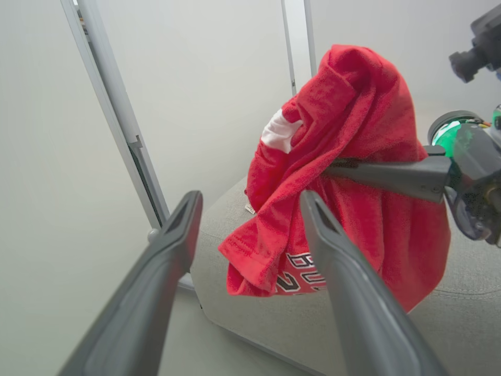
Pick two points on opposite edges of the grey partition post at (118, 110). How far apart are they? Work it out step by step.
Physical size ~ 6.7 cm
Opposite edges: (105, 116), (131, 106)
Apparent size = sqrt((131 - 105)**2 + (116 - 106)**2) = 28 px
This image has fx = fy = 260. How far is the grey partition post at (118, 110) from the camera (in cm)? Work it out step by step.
Distance from the camera = focal length * physical size / apparent size = 260 * 6.7 / 28 = 62.2 cm
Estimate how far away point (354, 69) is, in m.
0.145
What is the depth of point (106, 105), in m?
0.603
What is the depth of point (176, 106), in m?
0.780
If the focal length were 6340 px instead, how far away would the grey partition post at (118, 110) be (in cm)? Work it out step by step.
Distance from the camera = focal length * physical size / apparent size = 6340 * 6.7 / 28 = 1517.1 cm
